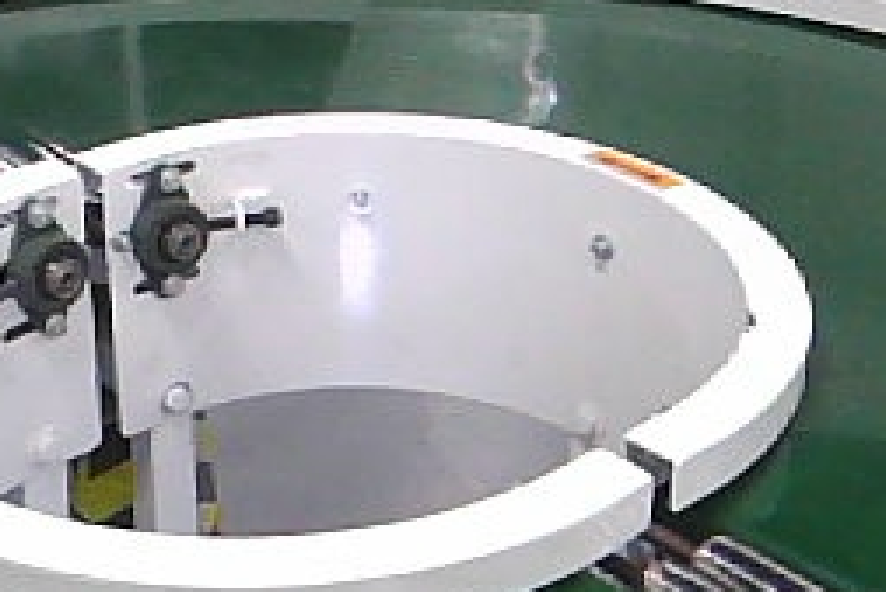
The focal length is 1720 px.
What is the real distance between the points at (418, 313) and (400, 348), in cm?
3.6
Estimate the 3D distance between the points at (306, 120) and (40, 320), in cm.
26.5
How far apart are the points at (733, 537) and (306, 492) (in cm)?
147.1
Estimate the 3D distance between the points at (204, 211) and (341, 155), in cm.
11.5
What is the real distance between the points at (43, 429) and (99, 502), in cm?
68.0
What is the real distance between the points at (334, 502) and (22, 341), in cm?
112.9
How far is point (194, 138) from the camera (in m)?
1.324
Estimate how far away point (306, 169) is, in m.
1.339
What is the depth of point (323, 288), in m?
1.389
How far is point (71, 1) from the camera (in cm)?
178.3
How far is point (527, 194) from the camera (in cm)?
130.6
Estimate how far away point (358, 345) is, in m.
1.412
